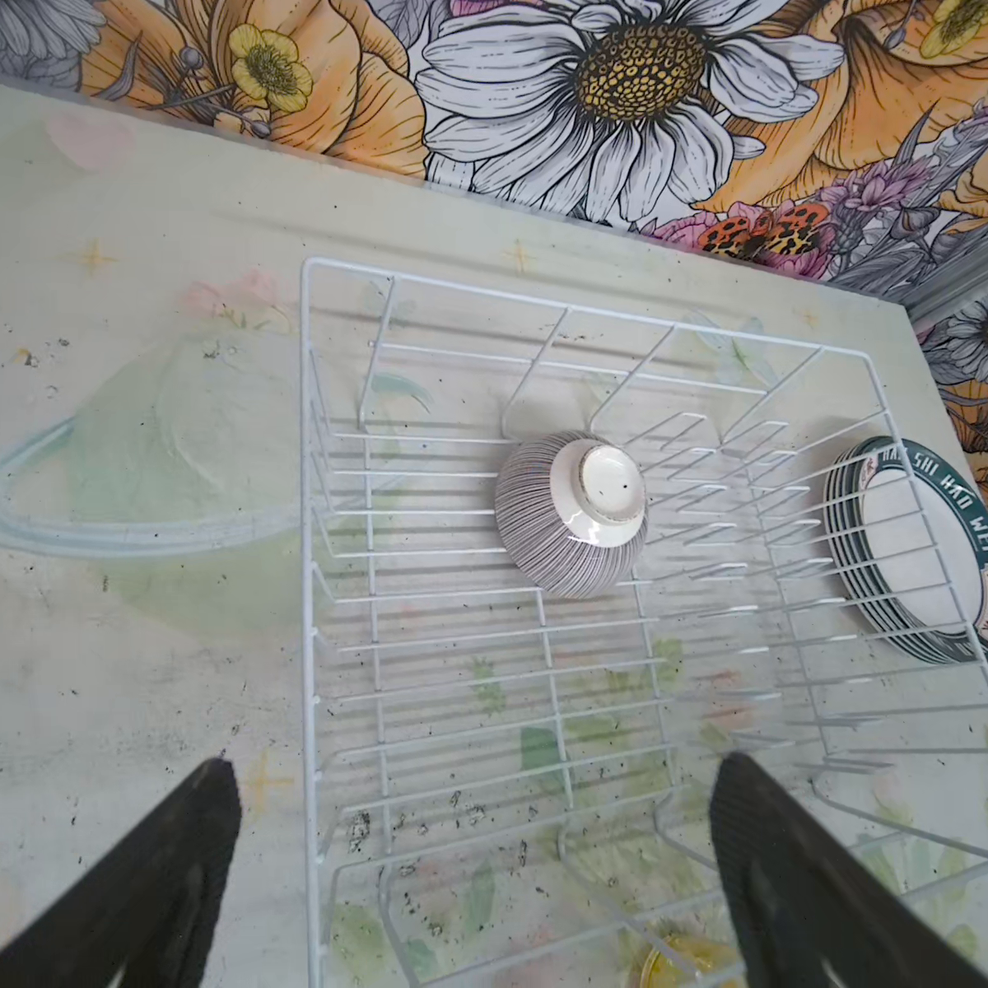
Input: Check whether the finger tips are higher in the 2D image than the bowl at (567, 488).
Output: No.
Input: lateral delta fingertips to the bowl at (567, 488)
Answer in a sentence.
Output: The left-right offset of the bowl at (567, 488) with respect to the end effector is 59 mm right.
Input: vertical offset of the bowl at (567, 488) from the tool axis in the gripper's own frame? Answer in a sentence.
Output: The up/down offset of the bowl at (567, 488) from the tool axis, in the gripper frame, is 74 mm down.
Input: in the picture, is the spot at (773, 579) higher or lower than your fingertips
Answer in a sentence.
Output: The spot at (773, 579) is higher in the picture.
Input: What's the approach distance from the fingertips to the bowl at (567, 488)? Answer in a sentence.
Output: Depth-wise, along the approach, the bowl at (567, 488) lies in front of the fingers by 244 mm.
